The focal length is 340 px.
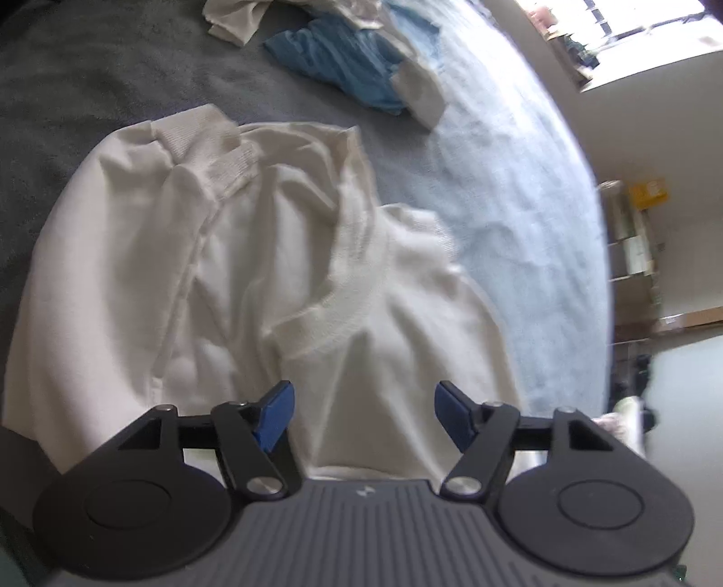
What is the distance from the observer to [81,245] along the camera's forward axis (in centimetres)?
12.7

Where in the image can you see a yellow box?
(651, 193)

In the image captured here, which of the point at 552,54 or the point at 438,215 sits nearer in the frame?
the point at 438,215

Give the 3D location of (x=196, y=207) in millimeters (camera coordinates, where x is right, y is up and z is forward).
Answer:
(-100, 60, 174)

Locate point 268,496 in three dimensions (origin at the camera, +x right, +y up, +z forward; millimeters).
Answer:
(-19, -37, 57)

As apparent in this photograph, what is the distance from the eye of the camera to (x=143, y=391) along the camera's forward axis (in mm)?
155

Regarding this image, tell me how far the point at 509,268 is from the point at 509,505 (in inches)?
16.61

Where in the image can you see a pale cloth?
(235, 17)

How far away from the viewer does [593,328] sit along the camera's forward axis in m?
0.673

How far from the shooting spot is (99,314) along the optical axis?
136mm

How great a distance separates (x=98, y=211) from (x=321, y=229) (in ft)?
0.492

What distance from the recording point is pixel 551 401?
1.526ft

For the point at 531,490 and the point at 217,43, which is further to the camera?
the point at 217,43

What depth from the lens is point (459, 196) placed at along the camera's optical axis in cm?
38.8

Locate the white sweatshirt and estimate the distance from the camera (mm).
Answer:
(253, 289), 201 mm

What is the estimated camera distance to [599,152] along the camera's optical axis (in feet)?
5.132

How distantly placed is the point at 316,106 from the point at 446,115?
219 mm

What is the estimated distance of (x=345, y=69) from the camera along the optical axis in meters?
0.300

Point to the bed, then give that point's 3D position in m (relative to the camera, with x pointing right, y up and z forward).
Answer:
[510,211], at (0.221, 0.149, 0.468)

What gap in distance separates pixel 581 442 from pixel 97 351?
8.23 inches

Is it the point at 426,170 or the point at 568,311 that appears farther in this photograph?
the point at 568,311
